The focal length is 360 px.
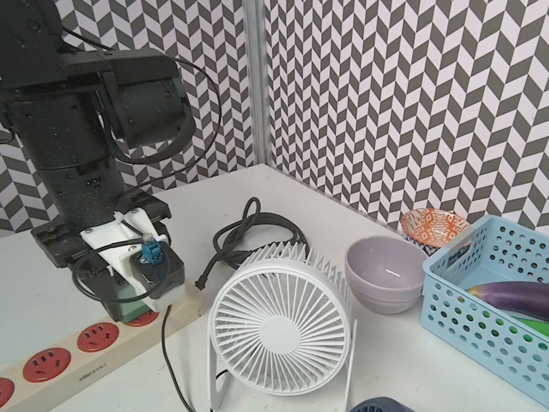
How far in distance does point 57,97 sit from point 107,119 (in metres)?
0.04

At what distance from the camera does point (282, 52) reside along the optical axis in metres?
0.77

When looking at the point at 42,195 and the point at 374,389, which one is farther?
the point at 42,195

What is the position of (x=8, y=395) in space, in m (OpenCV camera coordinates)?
(-0.232, 0.160, 0.339)

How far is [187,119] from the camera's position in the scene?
1.175ft

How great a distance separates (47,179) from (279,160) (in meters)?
0.59

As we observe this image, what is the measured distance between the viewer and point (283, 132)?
0.84 metres

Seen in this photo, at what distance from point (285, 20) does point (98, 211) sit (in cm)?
55.4

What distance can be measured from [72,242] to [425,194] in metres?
0.49

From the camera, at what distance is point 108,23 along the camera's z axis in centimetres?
66.6

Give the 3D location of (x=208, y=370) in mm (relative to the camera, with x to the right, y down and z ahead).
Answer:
(-56, 138, 315)

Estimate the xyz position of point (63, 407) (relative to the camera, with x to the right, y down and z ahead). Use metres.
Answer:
(-0.194, 0.178, 0.349)

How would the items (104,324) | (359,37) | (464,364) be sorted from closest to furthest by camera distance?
(464,364) → (104,324) → (359,37)

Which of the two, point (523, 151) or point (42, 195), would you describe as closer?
point (523, 151)

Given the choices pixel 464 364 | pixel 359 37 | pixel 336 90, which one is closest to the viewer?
pixel 464 364

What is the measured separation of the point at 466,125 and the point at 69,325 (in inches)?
22.58

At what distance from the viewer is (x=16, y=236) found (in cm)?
63.0

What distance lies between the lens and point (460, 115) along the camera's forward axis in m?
0.50

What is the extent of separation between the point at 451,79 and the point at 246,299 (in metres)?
0.42

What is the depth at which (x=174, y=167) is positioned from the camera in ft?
2.65

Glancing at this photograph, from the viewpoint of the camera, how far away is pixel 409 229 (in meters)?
0.55

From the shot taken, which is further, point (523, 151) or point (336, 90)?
point (336, 90)

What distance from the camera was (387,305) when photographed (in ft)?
1.37
